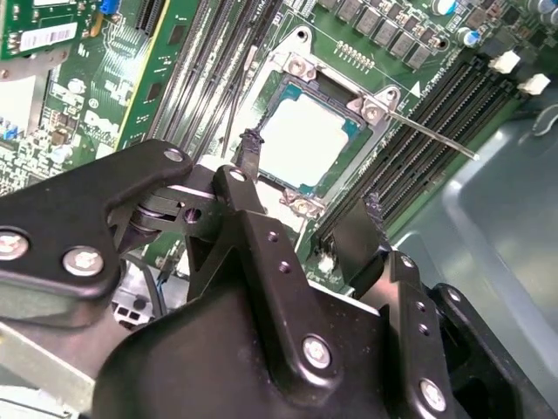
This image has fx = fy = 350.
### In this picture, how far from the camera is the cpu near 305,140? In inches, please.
I'd estimate 7.5 in.

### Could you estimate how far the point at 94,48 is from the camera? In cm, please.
About 17.6 cm.

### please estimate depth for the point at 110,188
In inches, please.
The point at 110,188 sits about 3.1 in away.

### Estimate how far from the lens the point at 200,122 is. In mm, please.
193 mm.

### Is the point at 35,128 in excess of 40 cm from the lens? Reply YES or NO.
NO.

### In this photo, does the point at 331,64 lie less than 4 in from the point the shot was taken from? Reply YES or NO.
NO.

